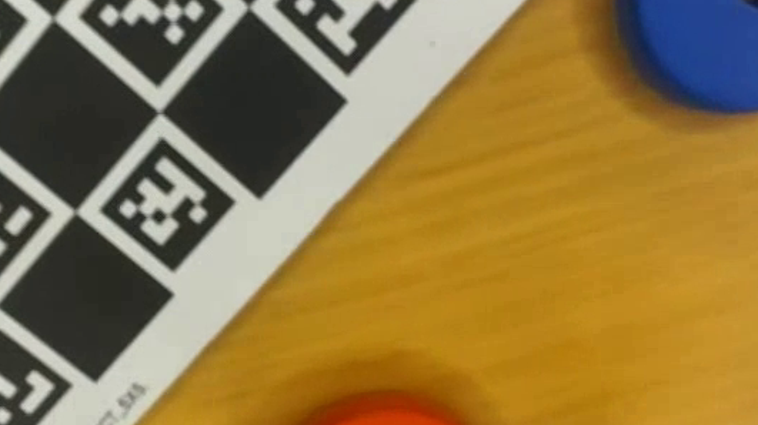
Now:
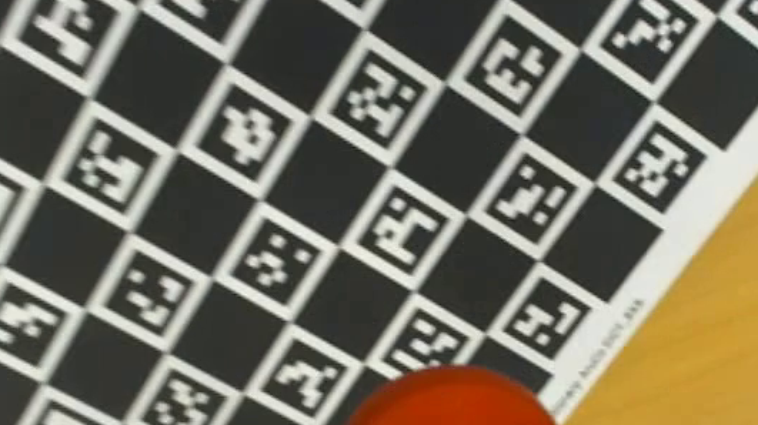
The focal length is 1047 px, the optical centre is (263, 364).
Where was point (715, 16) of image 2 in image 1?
[246, 6]
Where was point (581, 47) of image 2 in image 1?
[53, 15]
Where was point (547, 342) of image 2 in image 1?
[8, 422]
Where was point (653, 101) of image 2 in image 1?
[157, 111]
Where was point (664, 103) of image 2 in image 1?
[174, 116]
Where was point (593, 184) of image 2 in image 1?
[72, 213]
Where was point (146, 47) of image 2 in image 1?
out of view
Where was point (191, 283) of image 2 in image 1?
out of view
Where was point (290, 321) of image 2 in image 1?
out of view
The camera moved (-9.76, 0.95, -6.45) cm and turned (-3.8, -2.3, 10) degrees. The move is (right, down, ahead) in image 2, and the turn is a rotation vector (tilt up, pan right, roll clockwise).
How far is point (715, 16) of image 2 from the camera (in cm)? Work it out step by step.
Same point in image 1: (246, 6)
Lens distortion: small
With the camera's turn undone = (246, 6) rotated by (3.8, 2.3, -10) degrees = (218, -68)
Parallax in x = 218 − 715 = -497 px
Pixels from centre = 218 − 263 = -45 px
Depth = (focal length × move right − pixels from centre × move ahead) / parallax = (1047 × (-9.76) − (-45) × (-6.45)) / (-497) = (-10218.72 − 290.25) / (-497) = -10508.97 / (-497) = 21.1 cm
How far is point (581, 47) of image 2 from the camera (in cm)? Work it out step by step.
Same point in image 1: (53, 15)
Lens distortion: small
With the camera's turn undone = (53, 15) rotated by (3.8, 2.3, -10) degrees = (28, -21)
Parallax in x = 28 − 581 = -553 px
Pixels from centre = 28 − 263 = -235 px
Depth = (focal length × move right − pixels from centre × move ahead) / parallax = (1047 × (-9.76) − (-235) × (-6.45)) / (-553) = (-10218.72 − 1515.75) / (-553) = -11734.47 / (-553) = 21.2 cm
